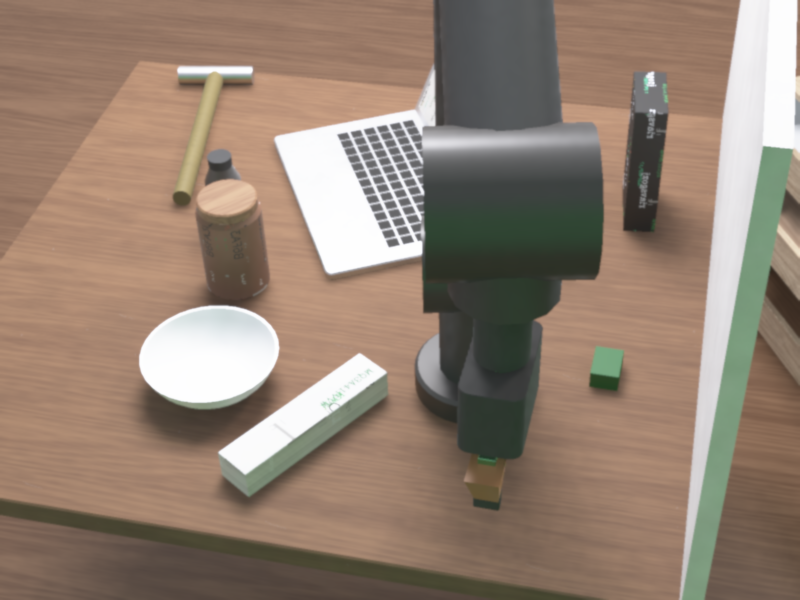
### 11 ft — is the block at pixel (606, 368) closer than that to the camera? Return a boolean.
true

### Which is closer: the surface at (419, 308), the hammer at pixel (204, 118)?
surface at (419, 308)

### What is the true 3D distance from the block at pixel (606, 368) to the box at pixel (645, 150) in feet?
1.0

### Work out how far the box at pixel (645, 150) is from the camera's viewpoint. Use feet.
5.3

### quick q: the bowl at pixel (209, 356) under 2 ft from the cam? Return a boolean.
false

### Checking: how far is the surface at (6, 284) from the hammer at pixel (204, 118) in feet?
1.3

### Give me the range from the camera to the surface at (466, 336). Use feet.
4.6

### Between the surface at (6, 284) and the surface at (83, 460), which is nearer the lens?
surface at (83, 460)

